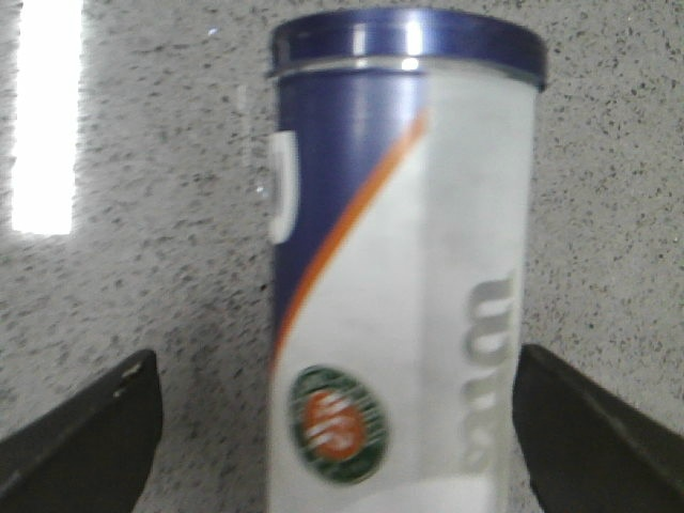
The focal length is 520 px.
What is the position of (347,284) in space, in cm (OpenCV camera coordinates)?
(0.2, 0.7, 9.7)

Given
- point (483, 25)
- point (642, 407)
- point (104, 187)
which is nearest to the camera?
point (483, 25)

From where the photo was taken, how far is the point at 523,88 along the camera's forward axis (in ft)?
0.322

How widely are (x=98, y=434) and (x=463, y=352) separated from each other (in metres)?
0.065

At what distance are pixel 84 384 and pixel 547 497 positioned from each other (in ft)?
0.465

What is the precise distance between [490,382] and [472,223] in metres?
0.033

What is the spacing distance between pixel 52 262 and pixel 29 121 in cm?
4.3

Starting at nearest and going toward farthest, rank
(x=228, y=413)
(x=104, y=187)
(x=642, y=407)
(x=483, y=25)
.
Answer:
(x=483, y=25) → (x=104, y=187) → (x=228, y=413) → (x=642, y=407)

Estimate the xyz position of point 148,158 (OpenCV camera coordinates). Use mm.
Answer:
(-61, -27, 169)

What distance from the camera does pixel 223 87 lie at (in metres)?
0.174

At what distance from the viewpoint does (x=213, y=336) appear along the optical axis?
0.183 metres

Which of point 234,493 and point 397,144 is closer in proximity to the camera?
point 397,144

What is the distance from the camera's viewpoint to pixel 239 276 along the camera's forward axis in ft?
0.602

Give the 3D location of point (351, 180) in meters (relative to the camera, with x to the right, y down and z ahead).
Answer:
(0.002, -0.011, 0.092)

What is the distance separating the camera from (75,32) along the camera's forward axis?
0.520 ft

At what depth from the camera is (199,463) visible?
0.188 m

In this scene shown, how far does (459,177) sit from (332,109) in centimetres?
2.5

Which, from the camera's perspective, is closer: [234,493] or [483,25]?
[483,25]

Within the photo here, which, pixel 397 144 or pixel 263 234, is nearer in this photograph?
pixel 397 144

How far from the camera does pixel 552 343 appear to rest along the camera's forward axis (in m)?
0.230

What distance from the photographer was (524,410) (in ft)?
0.364

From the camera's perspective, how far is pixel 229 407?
7.42 inches

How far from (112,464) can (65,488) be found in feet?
0.049
